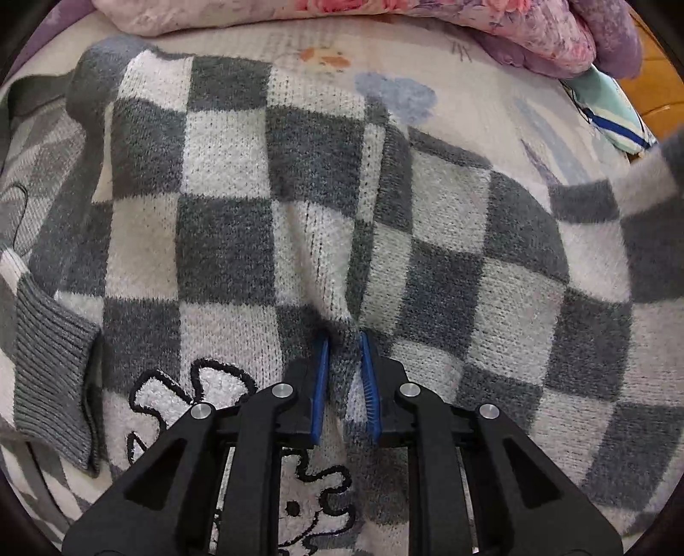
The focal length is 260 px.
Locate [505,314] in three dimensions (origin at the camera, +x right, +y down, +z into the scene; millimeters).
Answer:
(98, 22, 137)

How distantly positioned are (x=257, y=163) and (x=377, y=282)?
0.277ft

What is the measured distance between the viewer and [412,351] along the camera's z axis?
0.418 feet

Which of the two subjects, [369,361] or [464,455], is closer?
[464,455]

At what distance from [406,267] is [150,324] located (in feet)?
0.437

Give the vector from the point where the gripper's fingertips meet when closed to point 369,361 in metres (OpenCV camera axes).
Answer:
(0.011, -0.001, -0.027)

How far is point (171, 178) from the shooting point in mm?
105

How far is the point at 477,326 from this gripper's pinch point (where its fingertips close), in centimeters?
7.6

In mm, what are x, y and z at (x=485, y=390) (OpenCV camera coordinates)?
(80, 63, 123)

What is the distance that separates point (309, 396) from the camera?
83 millimetres

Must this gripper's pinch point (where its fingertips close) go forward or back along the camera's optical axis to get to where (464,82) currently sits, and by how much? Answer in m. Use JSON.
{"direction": "forward", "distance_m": 0.049}

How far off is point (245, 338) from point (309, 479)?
7.9 centimetres

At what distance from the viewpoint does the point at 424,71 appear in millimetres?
171

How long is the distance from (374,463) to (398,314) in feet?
0.251

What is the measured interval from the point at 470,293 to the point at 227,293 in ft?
0.416

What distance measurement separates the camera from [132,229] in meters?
0.098

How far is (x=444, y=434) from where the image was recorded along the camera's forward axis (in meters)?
0.061

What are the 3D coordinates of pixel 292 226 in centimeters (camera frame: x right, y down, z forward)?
(-2.4, -2.4, 12.0)

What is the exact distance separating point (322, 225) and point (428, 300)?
6.7cm

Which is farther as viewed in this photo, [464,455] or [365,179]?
[365,179]

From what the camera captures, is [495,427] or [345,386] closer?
[495,427]

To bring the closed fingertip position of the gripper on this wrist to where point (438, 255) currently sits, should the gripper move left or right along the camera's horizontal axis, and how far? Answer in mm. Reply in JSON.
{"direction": "right", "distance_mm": 52}

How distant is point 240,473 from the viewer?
48 mm

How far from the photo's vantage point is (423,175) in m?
0.145

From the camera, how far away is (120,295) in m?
0.094
